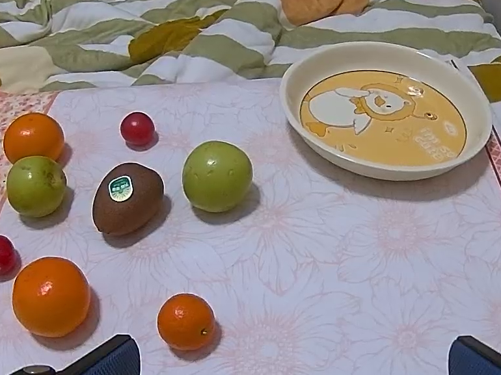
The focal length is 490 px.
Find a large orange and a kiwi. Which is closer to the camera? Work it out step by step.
Large orange: at (50, 290), depth ≈ 29.2 cm
Kiwi: at (129, 196), depth ≈ 34.7 cm
Compare the depths: 29.2 < 34.7
Closer to the camera: large orange
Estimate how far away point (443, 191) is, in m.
0.405
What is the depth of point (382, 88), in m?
0.489
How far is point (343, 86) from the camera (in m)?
0.488
